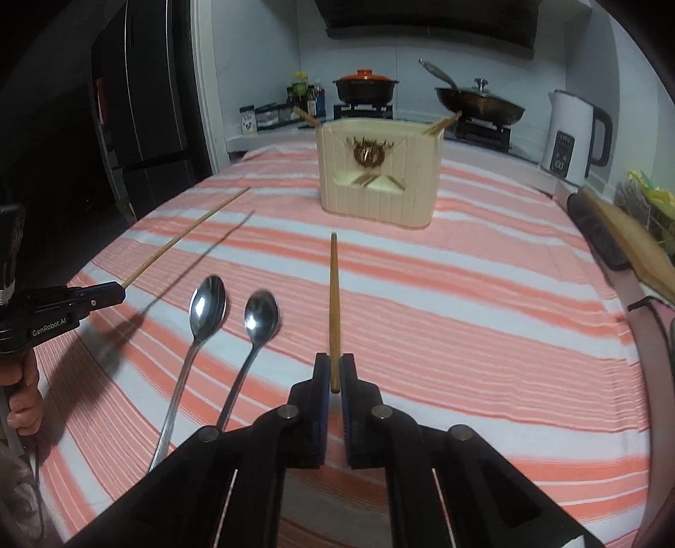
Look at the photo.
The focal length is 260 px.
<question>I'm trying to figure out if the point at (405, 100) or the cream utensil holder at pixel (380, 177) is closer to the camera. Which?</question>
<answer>the cream utensil holder at pixel (380, 177)</answer>
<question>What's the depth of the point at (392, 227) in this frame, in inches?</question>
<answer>~13 inches</answer>
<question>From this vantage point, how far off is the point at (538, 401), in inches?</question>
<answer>~6 inches</answer>
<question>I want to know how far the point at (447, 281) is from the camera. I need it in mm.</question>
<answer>~244 millimetres</answer>
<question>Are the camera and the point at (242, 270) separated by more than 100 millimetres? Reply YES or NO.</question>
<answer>YES</answer>
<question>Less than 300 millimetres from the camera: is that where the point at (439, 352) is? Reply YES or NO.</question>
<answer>YES</answer>
